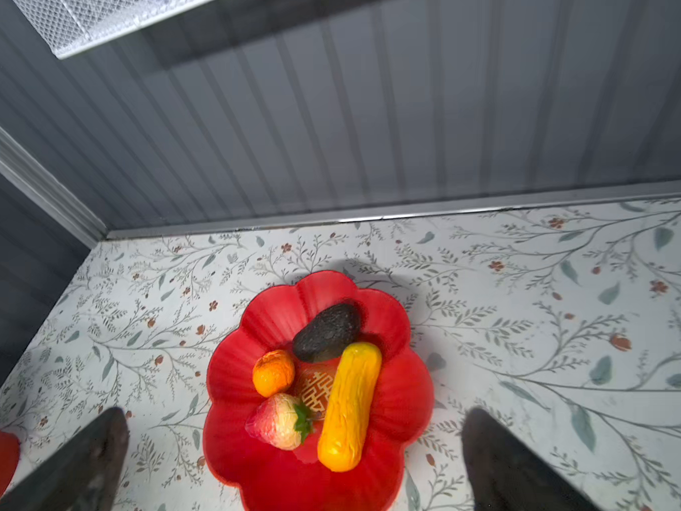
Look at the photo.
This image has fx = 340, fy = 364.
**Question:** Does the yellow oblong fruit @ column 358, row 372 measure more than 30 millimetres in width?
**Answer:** yes

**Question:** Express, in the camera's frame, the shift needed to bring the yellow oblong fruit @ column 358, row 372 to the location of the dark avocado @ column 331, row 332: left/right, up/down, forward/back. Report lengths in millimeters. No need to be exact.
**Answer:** left by 25 millimetres, up by 30 millimetres and forward by 31 millimetres

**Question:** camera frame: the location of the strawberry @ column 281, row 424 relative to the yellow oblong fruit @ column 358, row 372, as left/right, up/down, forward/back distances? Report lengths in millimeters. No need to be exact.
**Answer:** left by 80 millimetres, down by 44 millimetres and back by 13 millimetres

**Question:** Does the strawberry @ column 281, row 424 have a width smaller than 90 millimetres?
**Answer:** yes

